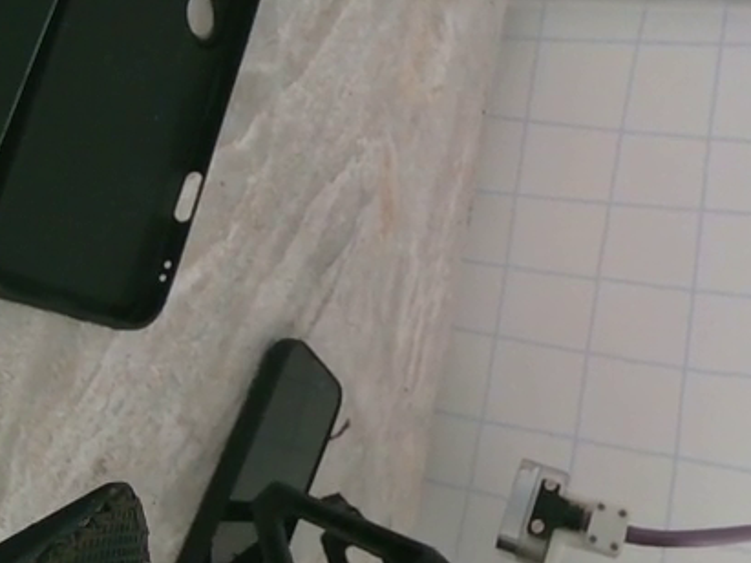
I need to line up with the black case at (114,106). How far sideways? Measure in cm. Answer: 11.7 centimeters left.
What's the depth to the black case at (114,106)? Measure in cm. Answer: Around 22.7 centimeters.
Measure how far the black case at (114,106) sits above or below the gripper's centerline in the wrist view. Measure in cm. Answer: 1.6 centimeters up.
